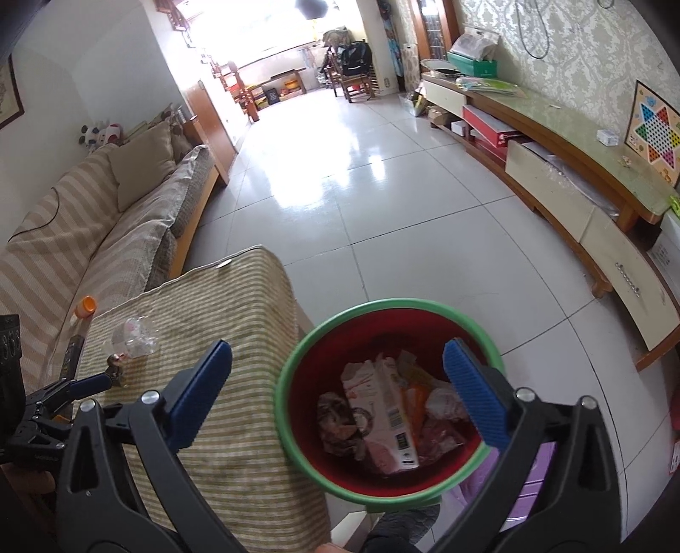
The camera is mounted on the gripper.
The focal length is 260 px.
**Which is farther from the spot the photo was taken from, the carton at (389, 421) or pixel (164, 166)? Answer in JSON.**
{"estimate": "pixel (164, 166)"}

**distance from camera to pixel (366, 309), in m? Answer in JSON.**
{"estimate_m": 0.32}

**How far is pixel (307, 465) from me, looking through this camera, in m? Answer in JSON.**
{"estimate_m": 0.20}

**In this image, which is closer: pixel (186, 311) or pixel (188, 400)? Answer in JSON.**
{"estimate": "pixel (188, 400)"}

